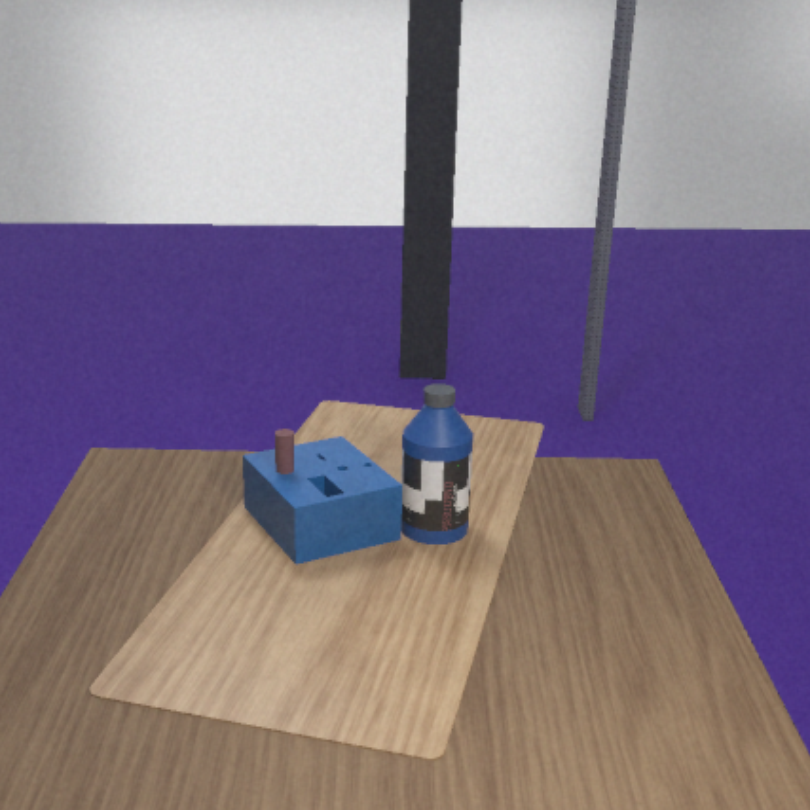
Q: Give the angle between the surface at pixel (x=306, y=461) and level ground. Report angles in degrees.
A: 0
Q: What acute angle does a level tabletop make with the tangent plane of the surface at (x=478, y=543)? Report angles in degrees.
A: 0
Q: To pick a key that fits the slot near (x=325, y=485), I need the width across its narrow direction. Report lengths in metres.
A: 0.019
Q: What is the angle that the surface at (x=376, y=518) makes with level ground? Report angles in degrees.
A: 90
